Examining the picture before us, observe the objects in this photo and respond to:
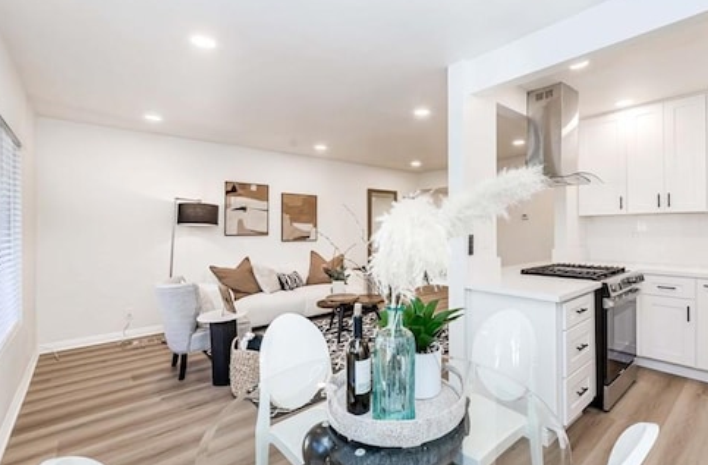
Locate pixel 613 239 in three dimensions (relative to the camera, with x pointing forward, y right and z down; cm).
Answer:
(380, 279, 8)

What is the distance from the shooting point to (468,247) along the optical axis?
2635 millimetres

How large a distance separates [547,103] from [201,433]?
3495mm

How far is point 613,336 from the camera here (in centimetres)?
255

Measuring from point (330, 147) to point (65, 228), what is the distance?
129 inches

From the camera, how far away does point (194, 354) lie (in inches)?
162

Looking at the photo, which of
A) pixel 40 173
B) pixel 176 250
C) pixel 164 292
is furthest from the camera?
pixel 176 250

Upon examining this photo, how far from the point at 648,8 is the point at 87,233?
538 cm

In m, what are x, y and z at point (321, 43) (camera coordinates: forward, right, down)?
(2.50, -0.19, -1.21)

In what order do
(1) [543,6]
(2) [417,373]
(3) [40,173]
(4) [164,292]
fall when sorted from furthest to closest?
(3) [40,173] > (4) [164,292] > (1) [543,6] > (2) [417,373]

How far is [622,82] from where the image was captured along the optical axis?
2.91 metres

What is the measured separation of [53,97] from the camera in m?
3.74

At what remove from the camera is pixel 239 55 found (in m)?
2.71

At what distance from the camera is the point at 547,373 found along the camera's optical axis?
2.16m

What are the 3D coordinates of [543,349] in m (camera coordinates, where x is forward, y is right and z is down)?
(2.19, 1.16, 0.72)

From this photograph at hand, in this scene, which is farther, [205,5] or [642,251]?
[642,251]

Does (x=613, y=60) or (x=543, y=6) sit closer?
(x=543, y=6)

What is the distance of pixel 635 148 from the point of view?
11.2ft

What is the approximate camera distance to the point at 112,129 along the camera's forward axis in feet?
15.6

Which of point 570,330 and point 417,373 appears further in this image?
point 570,330

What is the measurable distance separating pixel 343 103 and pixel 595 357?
299cm

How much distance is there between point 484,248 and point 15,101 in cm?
373

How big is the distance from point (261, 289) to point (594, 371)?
3874 mm
